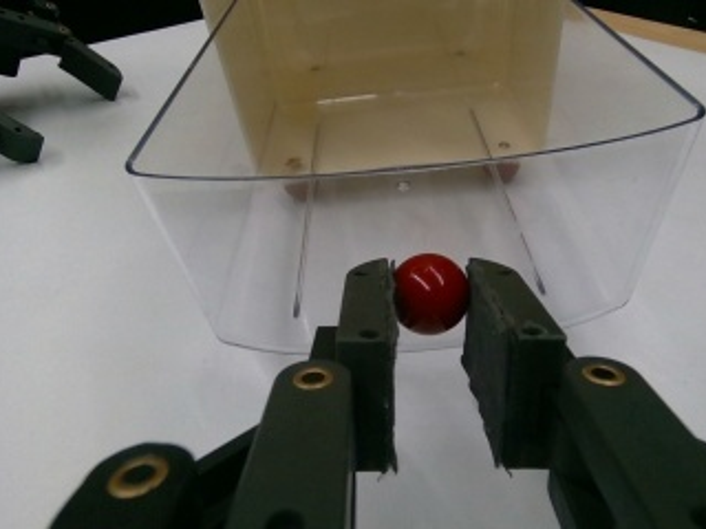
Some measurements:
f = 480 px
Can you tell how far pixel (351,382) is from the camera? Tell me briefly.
From the viewpoint of this photo, pixel (351,382) is 6.8 centimetres away.
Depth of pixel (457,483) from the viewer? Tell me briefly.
Pixel (457,483) sits 12.2 centimetres from the camera.
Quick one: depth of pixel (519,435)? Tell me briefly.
From the viewpoint of this photo, pixel (519,435) is 7.5 centimetres away.
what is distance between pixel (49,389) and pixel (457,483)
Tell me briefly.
As the crow flies, pixel (49,389) to pixel (457,483) is 13.4 centimetres.
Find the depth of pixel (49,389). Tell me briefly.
Relative to the camera, pixel (49,389) sits at a depth of 16.4 centimetres.
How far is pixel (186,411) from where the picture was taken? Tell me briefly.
Pixel (186,411) is at a depth of 15.0 centimetres.
